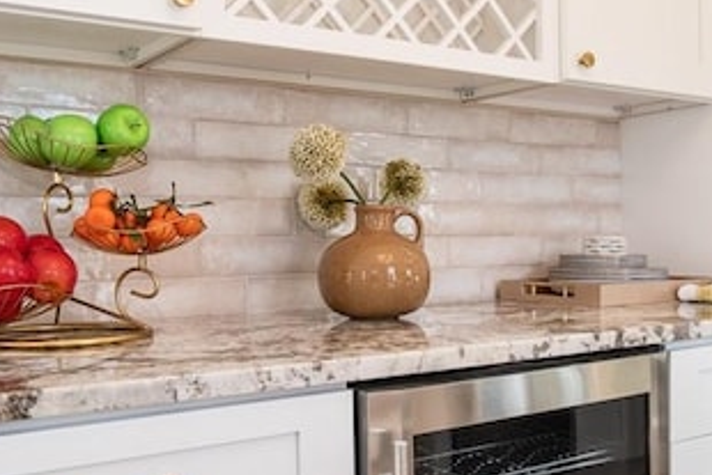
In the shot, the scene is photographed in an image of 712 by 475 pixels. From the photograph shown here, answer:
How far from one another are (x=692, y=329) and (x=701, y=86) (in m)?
0.80

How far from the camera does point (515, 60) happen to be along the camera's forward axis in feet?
5.82

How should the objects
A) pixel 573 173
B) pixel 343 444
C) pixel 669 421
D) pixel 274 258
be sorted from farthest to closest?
pixel 573 173
pixel 274 258
pixel 669 421
pixel 343 444

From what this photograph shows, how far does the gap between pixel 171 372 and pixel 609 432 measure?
792mm

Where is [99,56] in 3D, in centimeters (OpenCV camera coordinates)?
(-46, -32, 158)

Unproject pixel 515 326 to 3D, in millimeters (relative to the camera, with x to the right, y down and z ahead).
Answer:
(280, 157, 1475)

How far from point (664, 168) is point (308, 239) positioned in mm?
1041

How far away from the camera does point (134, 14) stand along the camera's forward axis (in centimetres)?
134

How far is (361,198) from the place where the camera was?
1.75 meters

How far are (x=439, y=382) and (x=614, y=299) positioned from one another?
0.80 meters

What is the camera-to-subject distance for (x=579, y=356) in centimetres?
137

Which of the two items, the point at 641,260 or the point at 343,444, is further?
the point at 641,260

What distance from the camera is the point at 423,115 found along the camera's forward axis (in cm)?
204

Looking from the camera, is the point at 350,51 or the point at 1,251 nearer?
the point at 1,251

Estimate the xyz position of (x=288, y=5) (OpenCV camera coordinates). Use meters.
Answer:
(-0.13, -0.46, 1.75)

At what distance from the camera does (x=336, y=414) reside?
44.1 inches

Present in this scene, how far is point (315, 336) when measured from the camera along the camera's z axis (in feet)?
4.58

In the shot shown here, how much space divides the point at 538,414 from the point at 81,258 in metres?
0.87

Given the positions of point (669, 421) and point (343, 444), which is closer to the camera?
point (343, 444)

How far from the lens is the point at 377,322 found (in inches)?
63.2

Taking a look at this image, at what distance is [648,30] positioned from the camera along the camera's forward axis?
1.96m

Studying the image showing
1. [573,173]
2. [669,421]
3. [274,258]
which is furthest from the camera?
[573,173]

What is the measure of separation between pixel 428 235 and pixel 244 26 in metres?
0.77
